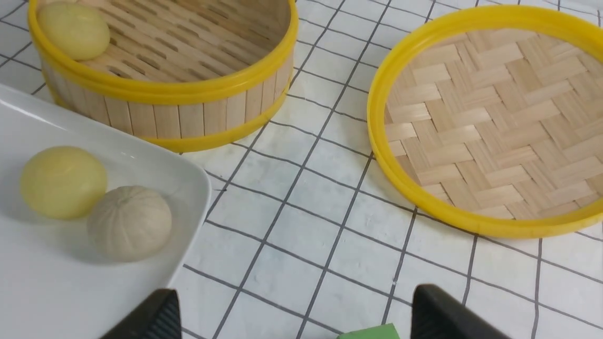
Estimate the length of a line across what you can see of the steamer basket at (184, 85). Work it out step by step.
Real size: about 20.2 cm
Opposite edges: (44, 76), (290, 76)
Size in the image = 290 - 44 = 246 px
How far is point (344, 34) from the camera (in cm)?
51.8
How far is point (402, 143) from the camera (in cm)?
40.3
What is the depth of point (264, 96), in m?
0.40
